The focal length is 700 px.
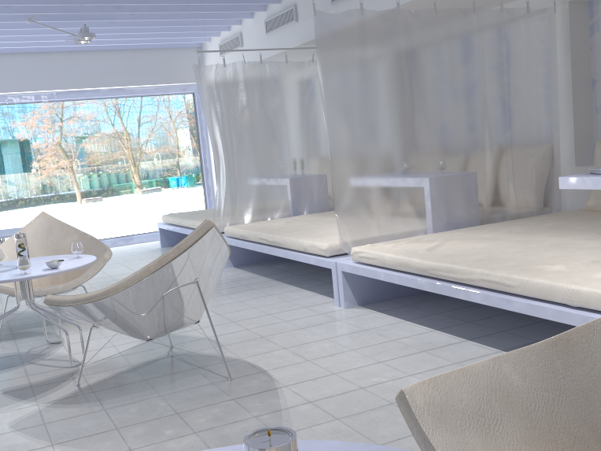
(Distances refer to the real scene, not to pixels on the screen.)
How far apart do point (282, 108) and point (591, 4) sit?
2741 millimetres

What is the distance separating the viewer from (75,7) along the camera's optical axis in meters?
6.40

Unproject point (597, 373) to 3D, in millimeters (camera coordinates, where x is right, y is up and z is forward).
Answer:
(702, -350, 1663)

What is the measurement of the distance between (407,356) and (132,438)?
1.36 metres

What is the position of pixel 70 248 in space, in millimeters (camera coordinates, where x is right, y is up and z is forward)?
(-1659, -164, 4982)

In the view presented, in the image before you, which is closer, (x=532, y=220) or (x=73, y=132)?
(x=532, y=220)

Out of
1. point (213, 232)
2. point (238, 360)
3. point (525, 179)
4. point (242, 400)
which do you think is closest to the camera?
point (242, 400)

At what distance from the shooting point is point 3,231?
6372 mm

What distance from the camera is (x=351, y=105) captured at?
174 inches

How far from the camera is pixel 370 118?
451 cm

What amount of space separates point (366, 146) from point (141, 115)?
6831mm

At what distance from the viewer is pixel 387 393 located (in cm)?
289

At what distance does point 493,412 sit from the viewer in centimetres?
163

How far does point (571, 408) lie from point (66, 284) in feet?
11.8

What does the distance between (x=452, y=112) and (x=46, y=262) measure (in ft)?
9.25

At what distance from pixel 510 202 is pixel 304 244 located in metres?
1.53

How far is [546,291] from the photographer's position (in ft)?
9.53

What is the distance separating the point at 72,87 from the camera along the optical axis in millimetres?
8448

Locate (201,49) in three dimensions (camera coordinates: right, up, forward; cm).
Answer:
(-129, 230, 913)

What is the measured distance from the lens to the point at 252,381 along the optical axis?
3192mm

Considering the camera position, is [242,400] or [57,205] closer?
[242,400]

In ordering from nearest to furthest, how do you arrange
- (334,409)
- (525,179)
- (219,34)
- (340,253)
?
1. (334,409)
2. (340,253)
3. (525,179)
4. (219,34)

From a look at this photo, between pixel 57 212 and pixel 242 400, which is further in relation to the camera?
pixel 57 212
